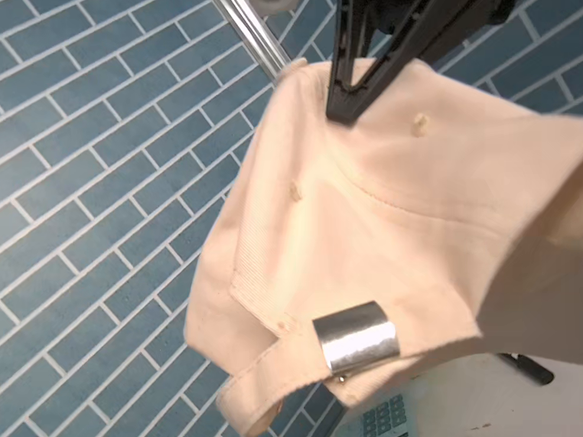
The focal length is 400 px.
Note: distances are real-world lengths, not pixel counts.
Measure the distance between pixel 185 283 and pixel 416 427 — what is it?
364mm

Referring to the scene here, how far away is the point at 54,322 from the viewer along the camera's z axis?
46.7 centimetres

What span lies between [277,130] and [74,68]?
1.758 feet

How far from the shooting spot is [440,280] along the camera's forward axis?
0.15 meters

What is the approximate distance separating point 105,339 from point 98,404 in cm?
8.1

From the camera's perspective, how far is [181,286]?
57.6 cm

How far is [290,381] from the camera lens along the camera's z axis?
137 millimetres

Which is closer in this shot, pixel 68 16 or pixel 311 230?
pixel 311 230

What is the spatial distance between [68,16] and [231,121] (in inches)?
10.98

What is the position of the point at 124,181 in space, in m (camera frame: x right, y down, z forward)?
(-0.251, -0.050, 0.582)

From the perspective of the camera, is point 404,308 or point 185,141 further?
point 185,141

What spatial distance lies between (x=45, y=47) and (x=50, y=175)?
182 mm

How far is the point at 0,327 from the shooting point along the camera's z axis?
43.4 cm

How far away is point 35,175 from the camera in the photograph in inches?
20.46

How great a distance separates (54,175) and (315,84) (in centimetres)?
46.5

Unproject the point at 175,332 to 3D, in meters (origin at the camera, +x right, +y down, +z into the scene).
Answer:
(-0.171, 0.158, 0.549)

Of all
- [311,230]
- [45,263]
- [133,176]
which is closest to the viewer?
[311,230]

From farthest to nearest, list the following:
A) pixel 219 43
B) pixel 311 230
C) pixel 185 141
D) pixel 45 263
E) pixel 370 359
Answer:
pixel 219 43, pixel 185 141, pixel 45 263, pixel 311 230, pixel 370 359

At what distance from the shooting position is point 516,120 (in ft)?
0.51

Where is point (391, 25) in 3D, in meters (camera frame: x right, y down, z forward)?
(0.049, -0.090, 0.232)

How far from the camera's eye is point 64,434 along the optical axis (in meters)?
0.43

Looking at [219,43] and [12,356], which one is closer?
[12,356]

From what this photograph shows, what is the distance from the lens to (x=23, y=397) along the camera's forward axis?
16.55 inches
